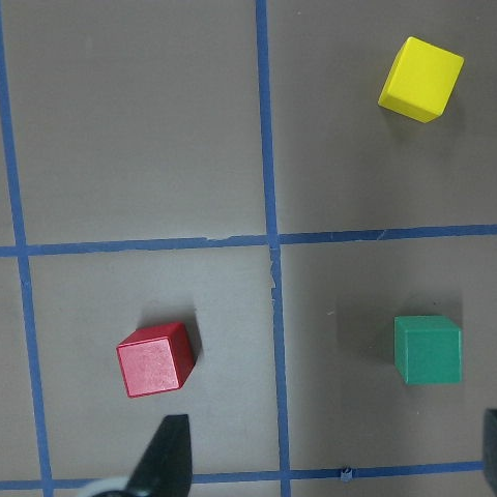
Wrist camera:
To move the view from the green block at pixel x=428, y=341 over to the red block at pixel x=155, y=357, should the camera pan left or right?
Left
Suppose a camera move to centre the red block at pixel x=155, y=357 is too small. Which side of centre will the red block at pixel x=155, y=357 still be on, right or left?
Left
